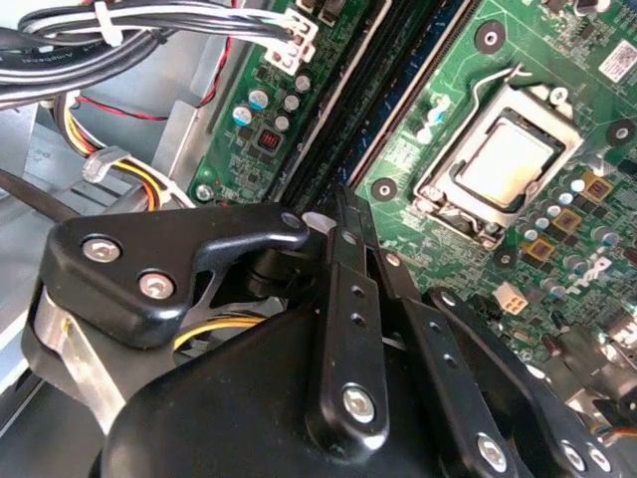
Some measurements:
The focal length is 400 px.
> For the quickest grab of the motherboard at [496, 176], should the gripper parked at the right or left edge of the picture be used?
Right.
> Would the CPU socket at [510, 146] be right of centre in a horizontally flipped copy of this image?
No.
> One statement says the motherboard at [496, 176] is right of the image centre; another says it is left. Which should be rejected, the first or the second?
The second.
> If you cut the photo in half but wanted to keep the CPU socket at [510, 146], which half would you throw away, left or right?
Left.
